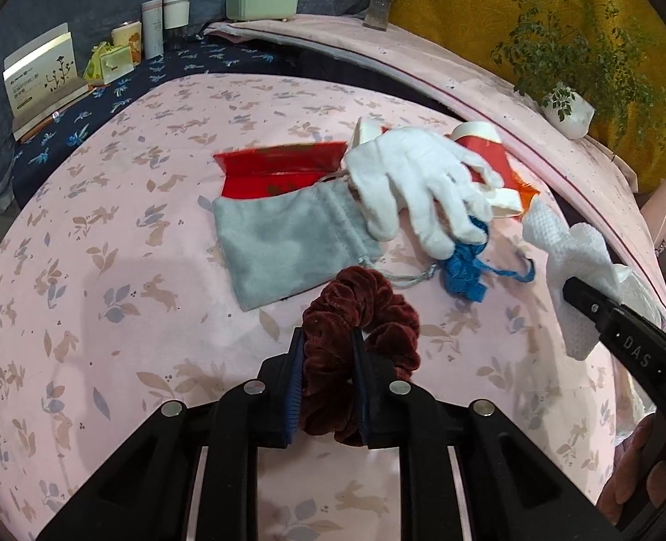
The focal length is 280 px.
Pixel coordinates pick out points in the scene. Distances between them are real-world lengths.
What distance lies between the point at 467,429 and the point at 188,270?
16.7 cm

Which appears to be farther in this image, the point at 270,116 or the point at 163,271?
the point at 270,116

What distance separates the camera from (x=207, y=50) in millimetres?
518

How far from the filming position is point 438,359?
15.3 cm

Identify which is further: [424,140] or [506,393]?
[424,140]

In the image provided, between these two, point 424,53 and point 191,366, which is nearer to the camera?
point 191,366

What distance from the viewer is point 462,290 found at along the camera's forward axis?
0.559ft

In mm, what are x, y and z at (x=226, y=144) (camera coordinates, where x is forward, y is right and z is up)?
(232, -102, 121)

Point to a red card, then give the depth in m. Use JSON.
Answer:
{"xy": [277, 173], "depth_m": 0.202}

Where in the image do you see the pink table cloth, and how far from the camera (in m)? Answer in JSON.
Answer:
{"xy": [101, 285], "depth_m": 0.138}

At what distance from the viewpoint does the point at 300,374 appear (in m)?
0.10

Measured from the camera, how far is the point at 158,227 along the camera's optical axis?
0.558ft

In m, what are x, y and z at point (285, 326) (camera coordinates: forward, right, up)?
(0.151, -0.026, -0.031)

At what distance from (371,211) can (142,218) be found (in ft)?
0.56

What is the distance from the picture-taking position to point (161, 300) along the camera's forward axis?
14.3 centimetres

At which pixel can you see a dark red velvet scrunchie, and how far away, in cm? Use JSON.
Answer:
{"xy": [362, 312], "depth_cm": 13.1}

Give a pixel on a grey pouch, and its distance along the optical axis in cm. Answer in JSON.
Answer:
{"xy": [285, 240], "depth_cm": 17.6}

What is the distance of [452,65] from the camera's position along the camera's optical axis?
54.4 cm

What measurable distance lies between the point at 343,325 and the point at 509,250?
19.1cm

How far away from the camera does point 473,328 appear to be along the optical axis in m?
0.17

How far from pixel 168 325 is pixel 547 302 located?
0.967 feet
